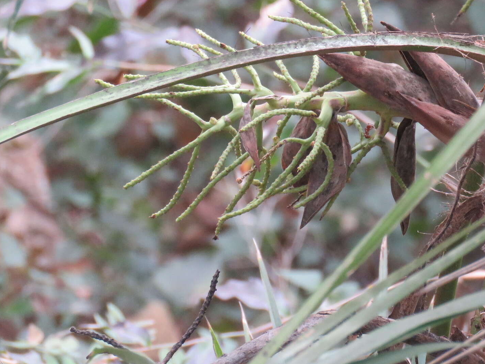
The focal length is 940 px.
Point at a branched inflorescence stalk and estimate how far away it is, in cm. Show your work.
Location: (266, 112)
Opposite edges: (151, 215), (372, 25)
Apparent size = sqrt((372 - 151)^2 + (215 - 25)^2) = 291 px
Real size ≈ 28.9 cm
Depth = focal length * real size / apparent size = 940 * 28.9 / 291 = 93.4 cm
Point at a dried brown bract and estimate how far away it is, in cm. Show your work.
Location: (404, 161)
Opposite edges: (403, 234), (406, 118)
Apparent size = sqrt((406 - 403)^2 + (234 - 118)^2) = 116 px
Real size ≈ 11.9 cm
Depth = focal length * real size / apparent size = 940 * 11.9 / 116 = 96.4 cm
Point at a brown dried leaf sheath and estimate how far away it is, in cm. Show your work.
Location: (381, 80)
Opposite edges: (319, 56), (435, 100)
Apparent size = sqrt((435 - 319)^2 + (100 - 56)^2) = 124 px
Real size ≈ 12.0 cm
Depth = focal length * real size / apparent size = 940 * 12.0 / 124 = 91.0 cm
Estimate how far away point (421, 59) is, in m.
0.930
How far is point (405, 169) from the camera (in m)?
0.969
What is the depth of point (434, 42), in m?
0.926
